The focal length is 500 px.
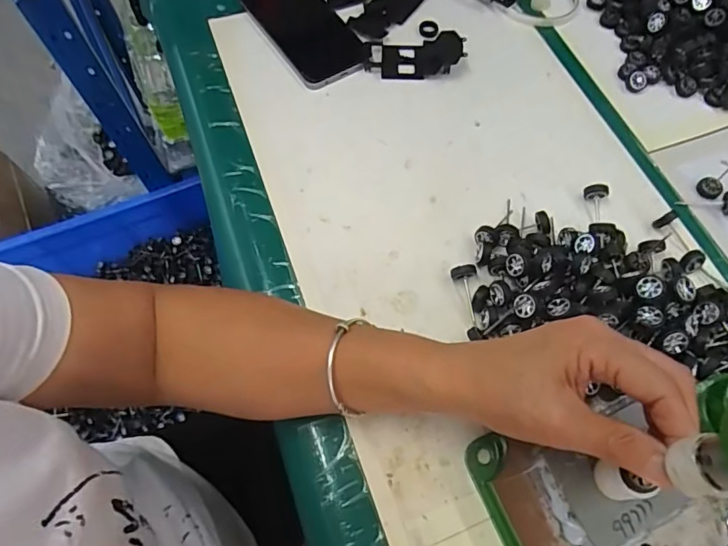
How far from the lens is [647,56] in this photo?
1.593 ft

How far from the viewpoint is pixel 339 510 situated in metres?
0.324

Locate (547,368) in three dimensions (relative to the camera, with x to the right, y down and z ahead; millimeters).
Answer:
(91, 47, 242)

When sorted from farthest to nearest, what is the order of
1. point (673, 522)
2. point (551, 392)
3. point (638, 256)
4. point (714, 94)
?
point (714, 94) → point (638, 256) → point (673, 522) → point (551, 392)

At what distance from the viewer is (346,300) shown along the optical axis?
0.390 metres

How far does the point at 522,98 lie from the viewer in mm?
472

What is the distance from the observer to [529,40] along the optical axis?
505 mm

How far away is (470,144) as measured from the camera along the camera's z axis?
1.480 feet

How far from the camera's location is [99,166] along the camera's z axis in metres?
1.067

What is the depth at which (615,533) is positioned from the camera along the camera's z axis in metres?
0.274

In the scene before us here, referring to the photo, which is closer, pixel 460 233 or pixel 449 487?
pixel 449 487

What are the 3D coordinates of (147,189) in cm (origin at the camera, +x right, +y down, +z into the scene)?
(-42.1, -16.4, 100.9)

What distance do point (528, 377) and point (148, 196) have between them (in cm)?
91.7

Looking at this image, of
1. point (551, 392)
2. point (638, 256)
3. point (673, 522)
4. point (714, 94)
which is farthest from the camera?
point (714, 94)

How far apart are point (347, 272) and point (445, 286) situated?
0.256ft

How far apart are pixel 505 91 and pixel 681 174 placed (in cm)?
17.8

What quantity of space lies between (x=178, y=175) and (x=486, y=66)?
28.74 inches

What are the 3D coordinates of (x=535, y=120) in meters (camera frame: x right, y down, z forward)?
(0.162, -0.144, 0.462)

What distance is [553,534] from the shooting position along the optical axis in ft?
0.931

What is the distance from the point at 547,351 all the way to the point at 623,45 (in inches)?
16.30

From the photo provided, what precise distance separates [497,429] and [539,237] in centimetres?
18.7

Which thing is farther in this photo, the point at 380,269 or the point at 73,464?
the point at 380,269
